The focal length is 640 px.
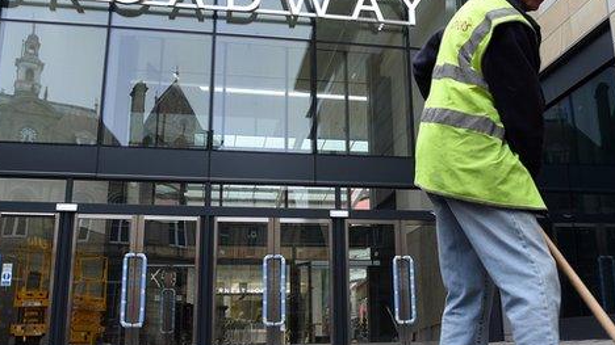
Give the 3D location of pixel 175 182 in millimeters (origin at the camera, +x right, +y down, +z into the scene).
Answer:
(-2415, 180, 12084)

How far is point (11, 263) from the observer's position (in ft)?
37.4

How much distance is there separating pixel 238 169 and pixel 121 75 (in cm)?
291

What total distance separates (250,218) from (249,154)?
1227mm

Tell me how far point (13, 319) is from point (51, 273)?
3.07 ft

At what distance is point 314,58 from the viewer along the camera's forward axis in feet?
43.4

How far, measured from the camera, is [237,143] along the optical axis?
1241cm

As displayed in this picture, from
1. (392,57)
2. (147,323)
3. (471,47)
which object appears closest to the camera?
(471,47)

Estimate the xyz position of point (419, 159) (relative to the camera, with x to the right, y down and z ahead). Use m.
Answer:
(0.43, -0.05, 2.43)

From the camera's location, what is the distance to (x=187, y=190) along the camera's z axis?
12083 millimetres

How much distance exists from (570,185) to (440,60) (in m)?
9.48

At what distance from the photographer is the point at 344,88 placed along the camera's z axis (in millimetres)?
13093

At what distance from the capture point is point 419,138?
2.52 metres

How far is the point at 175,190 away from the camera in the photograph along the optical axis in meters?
12.1

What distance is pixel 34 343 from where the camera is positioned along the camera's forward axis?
1116 cm

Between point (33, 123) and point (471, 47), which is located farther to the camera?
point (33, 123)

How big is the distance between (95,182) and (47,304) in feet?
7.31

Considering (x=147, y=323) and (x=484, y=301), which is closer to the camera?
(x=484, y=301)

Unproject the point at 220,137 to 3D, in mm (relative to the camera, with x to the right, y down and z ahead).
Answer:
(-1643, -690, 12390)

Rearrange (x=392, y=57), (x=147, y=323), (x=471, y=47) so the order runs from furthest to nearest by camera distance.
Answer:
(x=392, y=57)
(x=147, y=323)
(x=471, y=47)

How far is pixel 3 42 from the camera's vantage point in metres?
12.4

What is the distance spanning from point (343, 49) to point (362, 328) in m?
5.65

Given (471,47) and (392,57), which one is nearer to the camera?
(471,47)
